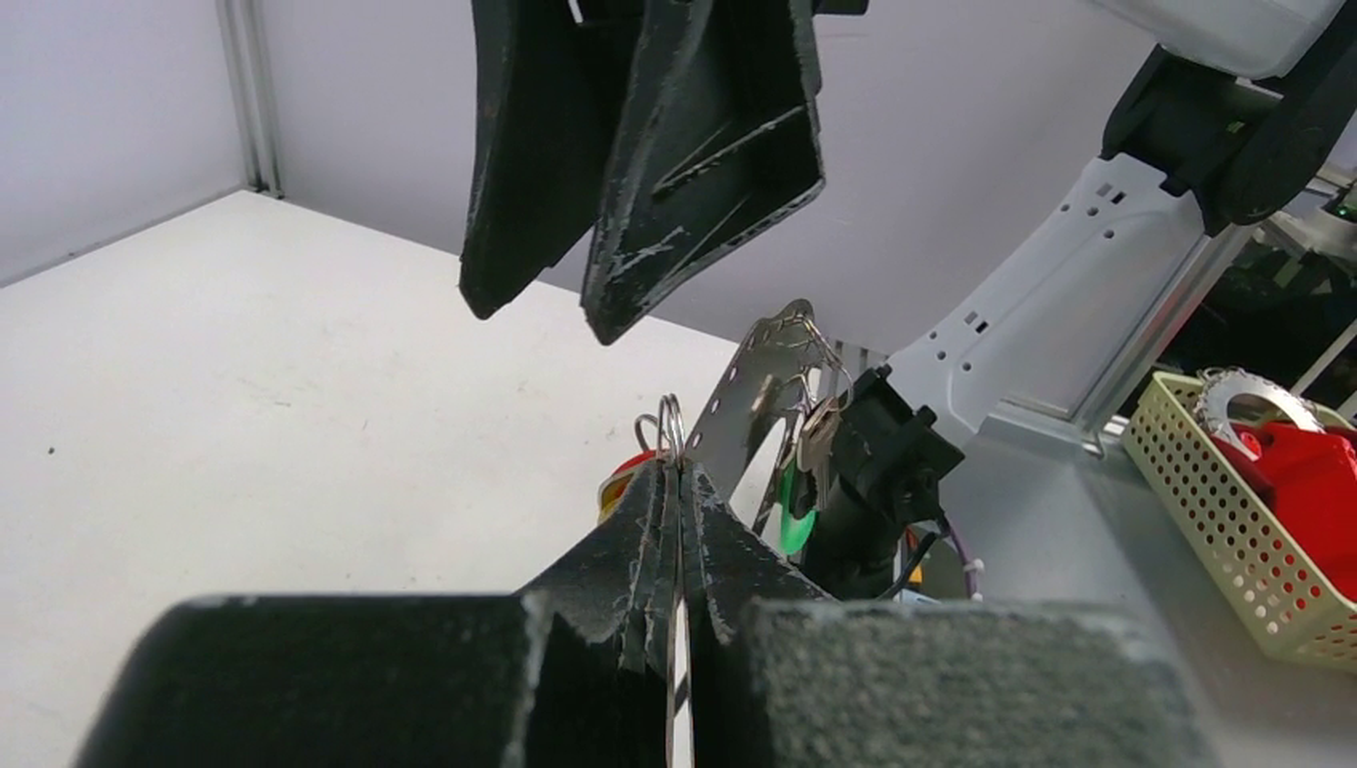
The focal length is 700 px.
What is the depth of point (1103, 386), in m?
0.721
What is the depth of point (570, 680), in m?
0.042
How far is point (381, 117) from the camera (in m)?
0.782
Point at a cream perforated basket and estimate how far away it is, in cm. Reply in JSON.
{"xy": [1298, 616], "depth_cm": 52.3}
